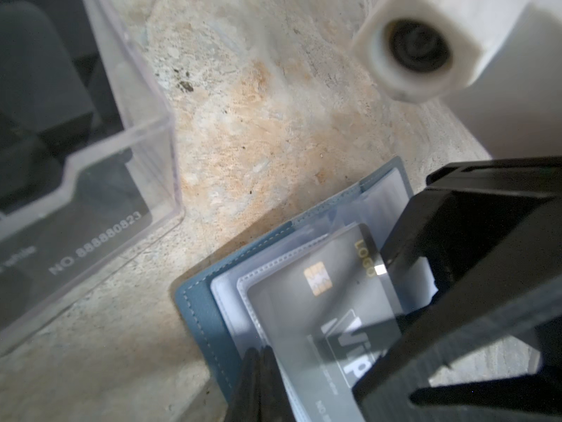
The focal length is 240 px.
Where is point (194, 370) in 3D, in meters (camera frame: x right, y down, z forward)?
(-0.033, 0.057, 0.085)

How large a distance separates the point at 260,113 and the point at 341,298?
9.4 centimetres

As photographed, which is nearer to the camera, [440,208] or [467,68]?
[467,68]

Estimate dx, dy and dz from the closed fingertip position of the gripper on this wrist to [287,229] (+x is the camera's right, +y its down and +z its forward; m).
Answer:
(0.013, -0.048, 0.018)

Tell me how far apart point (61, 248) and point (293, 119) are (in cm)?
12.0

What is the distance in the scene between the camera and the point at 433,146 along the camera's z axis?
0.757 feet

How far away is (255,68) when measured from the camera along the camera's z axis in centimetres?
13.1

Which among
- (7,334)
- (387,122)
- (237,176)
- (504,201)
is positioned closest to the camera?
(7,334)

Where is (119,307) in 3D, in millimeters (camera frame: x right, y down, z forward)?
(-57, 31, 76)

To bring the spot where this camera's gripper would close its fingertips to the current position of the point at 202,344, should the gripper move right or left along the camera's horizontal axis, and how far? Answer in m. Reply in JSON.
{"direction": "left", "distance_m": 0.020}

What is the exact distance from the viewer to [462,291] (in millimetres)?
71

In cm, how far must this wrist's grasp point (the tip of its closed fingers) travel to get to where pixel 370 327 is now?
4.6

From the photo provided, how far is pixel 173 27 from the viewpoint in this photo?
10.9 centimetres

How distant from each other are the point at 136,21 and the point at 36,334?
118 millimetres

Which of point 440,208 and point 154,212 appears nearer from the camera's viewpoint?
point 154,212

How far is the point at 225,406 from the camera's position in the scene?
88 millimetres

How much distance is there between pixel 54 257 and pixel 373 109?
0.201 meters

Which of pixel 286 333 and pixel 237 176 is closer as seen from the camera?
pixel 286 333

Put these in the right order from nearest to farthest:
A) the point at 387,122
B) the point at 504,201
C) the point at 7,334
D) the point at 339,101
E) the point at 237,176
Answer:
the point at 7,334 < the point at 504,201 < the point at 237,176 < the point at 339,101 < the point at 387,122

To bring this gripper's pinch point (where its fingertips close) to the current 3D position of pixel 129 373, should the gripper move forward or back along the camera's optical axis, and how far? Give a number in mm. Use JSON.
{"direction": "back", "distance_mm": 17}

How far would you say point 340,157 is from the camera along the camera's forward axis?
0.513ft

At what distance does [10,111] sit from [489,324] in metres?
0.120

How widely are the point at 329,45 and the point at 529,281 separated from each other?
16.7 centimetres

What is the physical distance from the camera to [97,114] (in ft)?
0.184

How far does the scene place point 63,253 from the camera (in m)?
0.059

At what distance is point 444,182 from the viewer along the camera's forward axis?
0.111 m

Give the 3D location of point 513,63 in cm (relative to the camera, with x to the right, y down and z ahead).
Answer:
(6.0, -3.5, 7.0)
